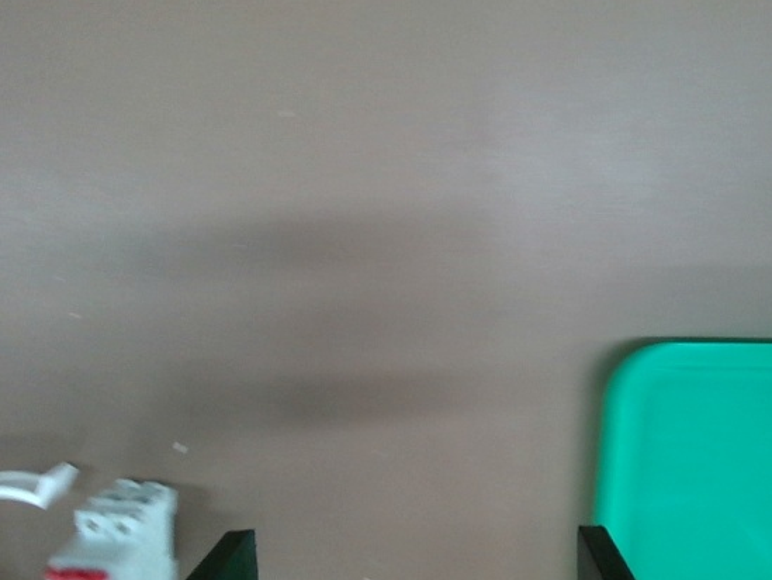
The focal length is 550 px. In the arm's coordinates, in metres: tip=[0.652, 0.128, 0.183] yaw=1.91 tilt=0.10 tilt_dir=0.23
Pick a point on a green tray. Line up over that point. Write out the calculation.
Green tray: pixel (760, 465)
Going straight down, the gripper lands at: (436, 370)
Offset right in the image: about 0.214 m
Offset up in the image: about -0.069 m
Image right, in the arm's axes = (cos(yaw), sin(yaw)) = (cos(1.91), sin(1.91)) = (-0.333, 0.943)
Image up, in the arm's axes = (-sin(yaw), cos(yaw)) = (-0.943, -0.333)
Move = offset right * image right + offset up * image up = 0.214 * (-0.333, 0.943) + (-0.069) * (-0.943, -0.333) = (-0.006, 0.225) m
Goal = tip + move = (0.652, 0.128) + (-0.006, 0.225) = (0.646, 0.353) m
Length of the move = sqrt((-0.006)^2 + 0.225^2) = 0.225 m
Lined up to begin with (within 0.02 m)? 0.225 >= 0.02, so no
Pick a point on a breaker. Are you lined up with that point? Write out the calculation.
Breaker: pixel (114, 555)
Going straight down, the gripper lands at: (436, 370)
Offset right in the image: about -0.187 m
Offset up in the image: about -0.093 m
Image right, in the arm's axes = (cos(yaw), sin(yaw)) = (cos(1.91), sin(1.91)) = (-0.333, 0.943)
Image up, in the arm's axes = (-sin(yaw), cos(yaw)) = (-0.943, -0.333)
Move = offset right * image right + offset up * image up = -0.187 * (-0.333, 0.943) + (-0.093) * (-0.943, -0.333) = (0.150, -0.145) m
Goal = tip + move = (0.652, 0.128) + (0.150, -0.145) = (0.802, -0.017) m
Length of the move = sqrt(0.150^2 + (-0.145)^2) = 0.209 m
Lined up (within 0.02 m)? 0.209 >= 0.02, so no
